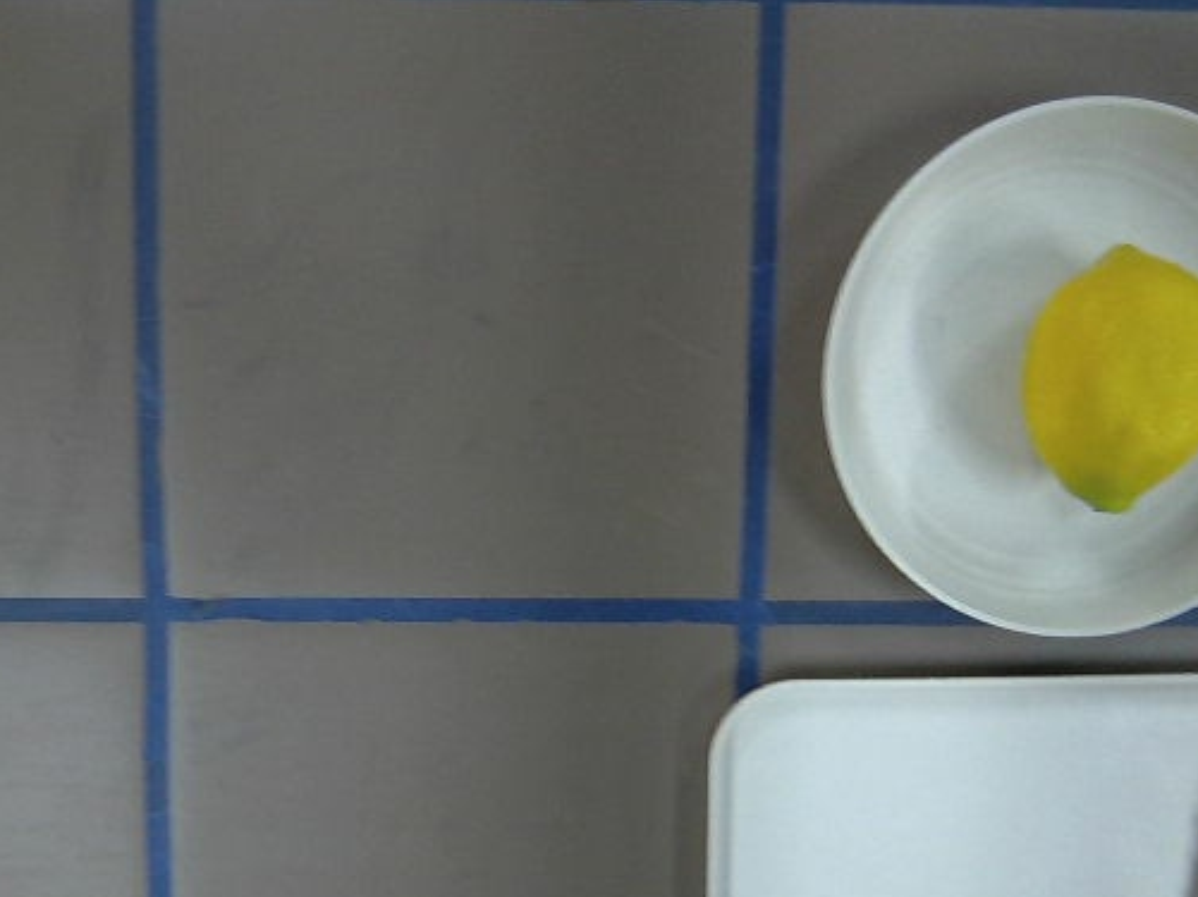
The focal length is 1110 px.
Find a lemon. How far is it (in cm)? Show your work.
Pixel: (1127, 352)
Edge pixels: (1060, 290), (1192, 455)
Apparent span = √((1192 − 1060)² + (455 − 290)²) = 211 px
True span ≈ 7.6 cm
Distance from the camera = focal length × true span ÷ apparent span = 1110 × 7.6 ÷ 211 = 40.0 cm
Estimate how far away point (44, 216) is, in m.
0.425
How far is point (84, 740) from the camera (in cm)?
45.0
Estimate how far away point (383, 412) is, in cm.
43.6
